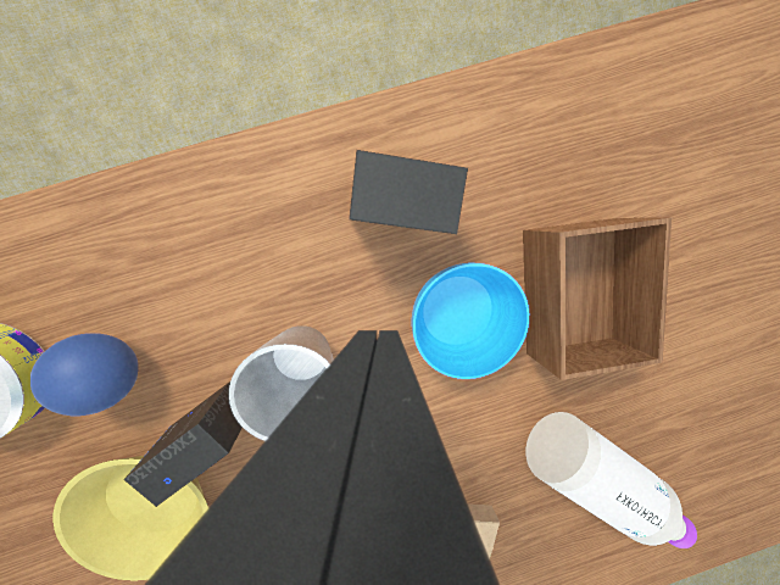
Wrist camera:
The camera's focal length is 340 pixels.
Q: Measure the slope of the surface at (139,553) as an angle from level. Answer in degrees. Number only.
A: 57
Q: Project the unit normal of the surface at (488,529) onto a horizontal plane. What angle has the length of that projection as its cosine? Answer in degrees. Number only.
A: 89
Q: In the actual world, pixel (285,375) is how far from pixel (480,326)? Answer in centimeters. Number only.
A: 17
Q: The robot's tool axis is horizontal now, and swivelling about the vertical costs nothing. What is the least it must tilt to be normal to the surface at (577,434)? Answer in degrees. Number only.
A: 0
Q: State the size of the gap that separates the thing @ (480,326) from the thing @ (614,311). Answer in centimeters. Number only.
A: 2
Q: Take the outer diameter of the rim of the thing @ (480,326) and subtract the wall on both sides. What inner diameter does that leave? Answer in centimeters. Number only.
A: 9
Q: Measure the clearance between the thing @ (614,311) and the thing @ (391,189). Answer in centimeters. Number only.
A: 8
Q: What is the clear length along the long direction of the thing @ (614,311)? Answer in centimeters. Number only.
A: 10
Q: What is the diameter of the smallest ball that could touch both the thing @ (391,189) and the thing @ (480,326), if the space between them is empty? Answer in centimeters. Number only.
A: 3
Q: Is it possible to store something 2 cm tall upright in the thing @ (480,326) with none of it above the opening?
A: yes
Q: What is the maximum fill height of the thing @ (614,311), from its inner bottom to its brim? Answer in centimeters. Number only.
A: 5
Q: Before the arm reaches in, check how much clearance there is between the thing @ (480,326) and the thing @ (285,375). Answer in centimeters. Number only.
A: 6
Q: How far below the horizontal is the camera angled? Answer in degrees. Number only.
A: 76
